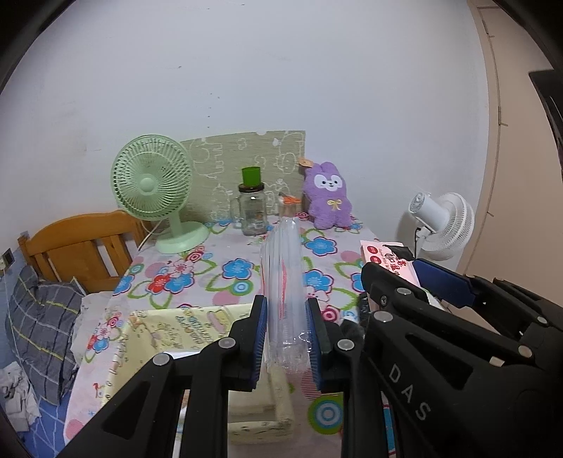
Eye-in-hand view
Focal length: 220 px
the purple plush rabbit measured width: 11.7 centimetres
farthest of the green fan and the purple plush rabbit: the purple plush rabbit
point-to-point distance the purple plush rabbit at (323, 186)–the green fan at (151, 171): 46.8 centimetres
